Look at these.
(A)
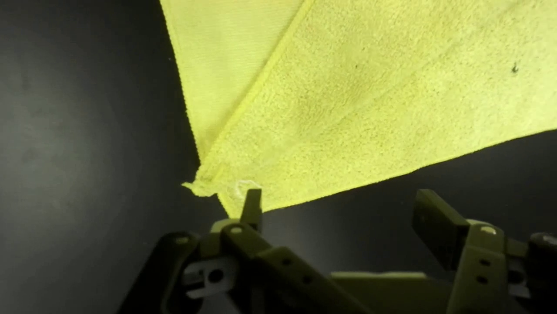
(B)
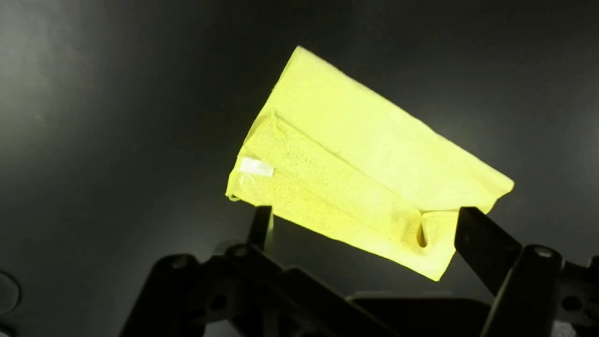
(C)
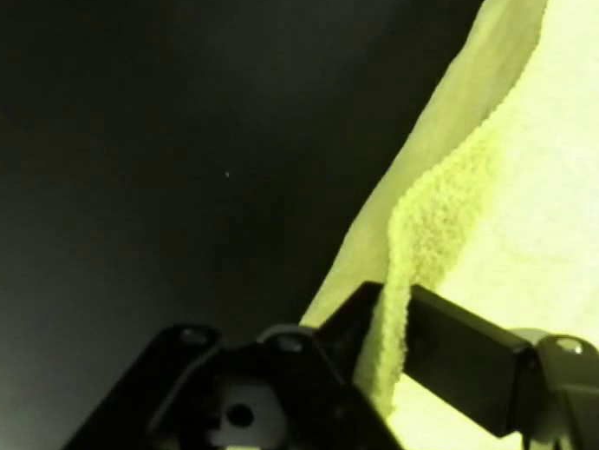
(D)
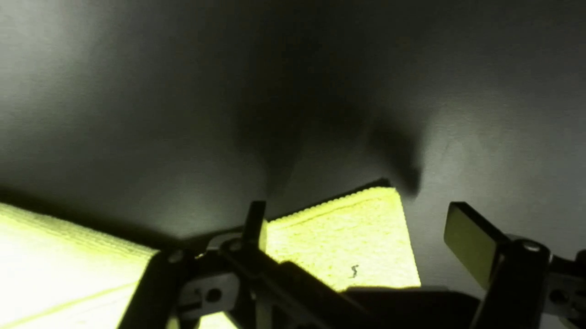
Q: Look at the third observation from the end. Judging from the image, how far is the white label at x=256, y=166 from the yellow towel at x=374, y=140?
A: Close to 5.6 inches.
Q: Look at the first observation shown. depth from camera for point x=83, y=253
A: Roughly 9.8 inches.
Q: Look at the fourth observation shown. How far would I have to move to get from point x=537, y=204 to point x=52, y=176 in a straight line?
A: Best guess: 10.1 inches.
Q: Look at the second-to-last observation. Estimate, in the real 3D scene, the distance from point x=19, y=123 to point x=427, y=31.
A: My estimate is 6.4 inches.
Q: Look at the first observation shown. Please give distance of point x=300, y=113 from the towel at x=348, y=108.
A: Around 1.4 inches.
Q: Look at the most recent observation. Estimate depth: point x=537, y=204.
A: Looks like 7.3 inches.
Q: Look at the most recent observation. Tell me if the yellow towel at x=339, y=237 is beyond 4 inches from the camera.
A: yes
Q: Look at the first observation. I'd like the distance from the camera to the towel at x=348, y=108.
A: Close to 8.9 inches.
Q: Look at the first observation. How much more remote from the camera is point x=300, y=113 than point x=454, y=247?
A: by 3.8 inches
